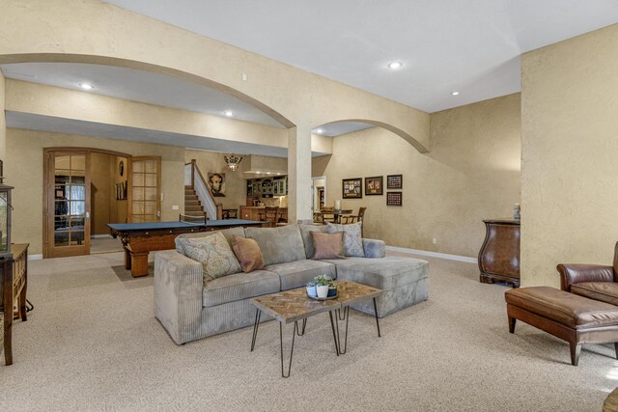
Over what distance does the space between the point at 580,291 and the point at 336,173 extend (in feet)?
22.8

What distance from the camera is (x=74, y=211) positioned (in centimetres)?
713

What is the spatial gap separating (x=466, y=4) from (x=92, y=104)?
6067mm

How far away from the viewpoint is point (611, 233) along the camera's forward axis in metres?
3.58

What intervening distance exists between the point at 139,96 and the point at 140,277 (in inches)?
130

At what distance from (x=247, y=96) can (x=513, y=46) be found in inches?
141

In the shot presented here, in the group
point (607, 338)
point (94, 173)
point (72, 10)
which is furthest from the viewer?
point (94, 173)

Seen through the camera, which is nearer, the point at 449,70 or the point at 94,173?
the point at 449,70

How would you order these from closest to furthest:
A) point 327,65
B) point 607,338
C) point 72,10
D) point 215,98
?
point 607,338 < point 72,10 < point 327,65 < point 215,98

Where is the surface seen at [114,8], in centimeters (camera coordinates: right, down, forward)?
(-200, -204, 318)

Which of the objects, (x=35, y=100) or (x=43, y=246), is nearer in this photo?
(x=35, y=100)

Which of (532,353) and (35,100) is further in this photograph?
(35,100)

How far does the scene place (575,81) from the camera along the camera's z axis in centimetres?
383

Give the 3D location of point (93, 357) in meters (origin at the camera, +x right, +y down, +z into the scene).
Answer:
(-1.74, 1.22, 2.49)

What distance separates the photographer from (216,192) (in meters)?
12.9

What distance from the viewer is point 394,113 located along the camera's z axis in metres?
6.25

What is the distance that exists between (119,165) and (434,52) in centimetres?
996

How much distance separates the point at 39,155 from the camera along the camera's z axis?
664 centimetres

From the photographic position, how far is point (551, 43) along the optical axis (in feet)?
13.1

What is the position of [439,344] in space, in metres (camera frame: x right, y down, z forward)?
(1.15, 1.22, 2.71)

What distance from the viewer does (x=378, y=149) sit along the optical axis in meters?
8.17

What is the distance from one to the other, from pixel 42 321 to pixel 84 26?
119 inches

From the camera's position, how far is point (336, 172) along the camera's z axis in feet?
30.7
